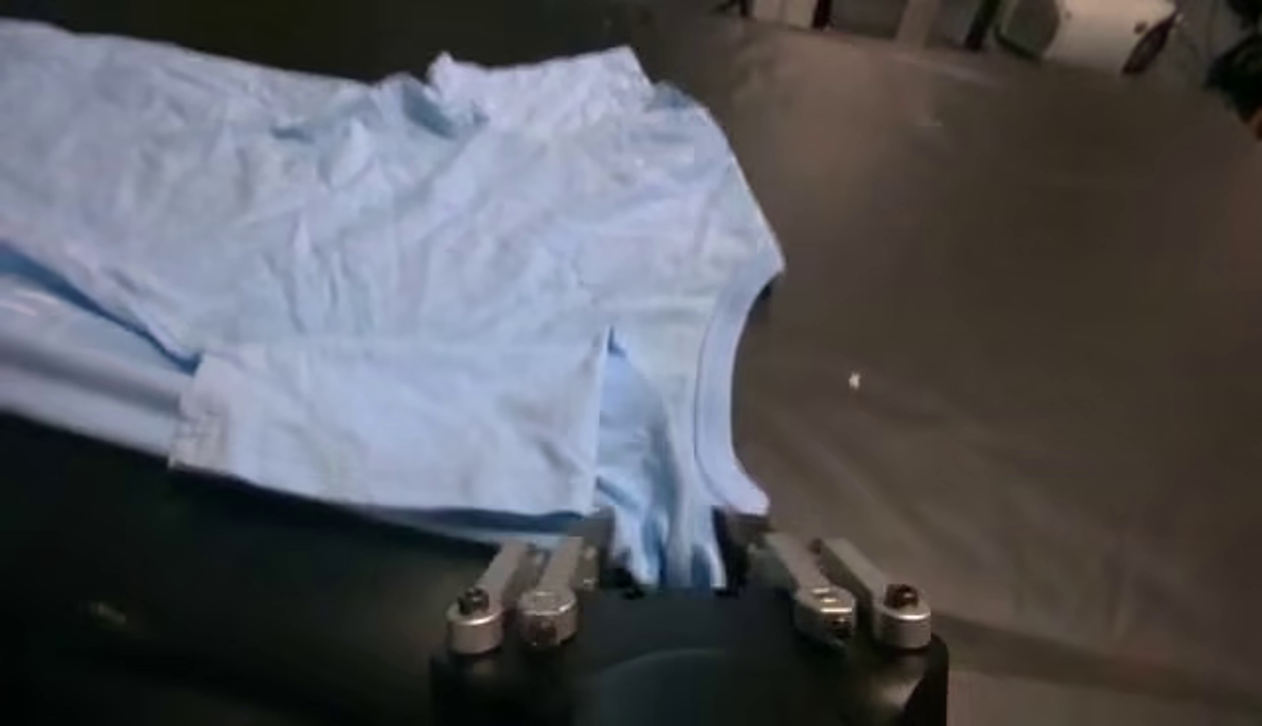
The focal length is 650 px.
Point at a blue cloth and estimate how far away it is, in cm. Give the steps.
Location: (444, 269)
Edges: (54, 289), (741, 320)
Apparent span = √((741 - 54)² + (320 - 289)²) = 688 px
Real span ≈ 34.8 cm
Distance from the camera = focal length × real span / apparent span = 650 × 34.8 / 688 = 32.9 cm
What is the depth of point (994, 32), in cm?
244.6
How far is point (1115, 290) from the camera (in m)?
0.390
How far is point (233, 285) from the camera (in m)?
0.339
